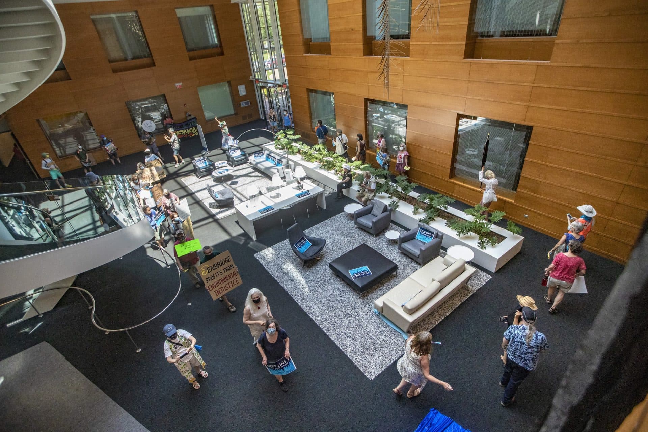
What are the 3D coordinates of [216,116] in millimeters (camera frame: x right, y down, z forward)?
(-6653, -6150, 20188)

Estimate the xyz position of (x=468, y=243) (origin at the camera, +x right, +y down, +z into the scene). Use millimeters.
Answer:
(3557, 668, 7996)

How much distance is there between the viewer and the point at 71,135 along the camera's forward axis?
52.9 ft

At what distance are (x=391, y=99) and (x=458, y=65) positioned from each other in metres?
2.65

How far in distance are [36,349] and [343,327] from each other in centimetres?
669

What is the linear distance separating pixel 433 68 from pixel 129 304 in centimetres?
1038

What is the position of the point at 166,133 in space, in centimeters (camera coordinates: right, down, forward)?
(-897, -470, 1852)

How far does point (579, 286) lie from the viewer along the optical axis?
6.10 metres

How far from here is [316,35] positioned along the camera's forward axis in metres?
13.5

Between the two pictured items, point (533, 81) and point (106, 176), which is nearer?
point (533, 81)

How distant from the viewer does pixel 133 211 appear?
8.46 meters

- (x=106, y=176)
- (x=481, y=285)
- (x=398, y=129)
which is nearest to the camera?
(x=481, y=285)

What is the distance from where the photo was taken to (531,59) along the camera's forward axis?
7.83 metres

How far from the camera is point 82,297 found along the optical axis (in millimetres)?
8125

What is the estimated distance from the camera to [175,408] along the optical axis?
5633mm

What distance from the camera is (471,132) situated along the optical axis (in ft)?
31.1

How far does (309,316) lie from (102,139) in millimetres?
14751

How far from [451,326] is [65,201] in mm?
9009

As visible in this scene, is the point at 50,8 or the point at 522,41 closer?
the point at 50,8

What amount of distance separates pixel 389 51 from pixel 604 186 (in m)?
6.16

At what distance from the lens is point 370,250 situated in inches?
320

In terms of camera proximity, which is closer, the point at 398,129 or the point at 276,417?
the point at 276,417

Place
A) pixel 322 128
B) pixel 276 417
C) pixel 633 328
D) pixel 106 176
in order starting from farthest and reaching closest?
pixel 322 128, pixel 106 176, pixel 276 417, pixel 633 328
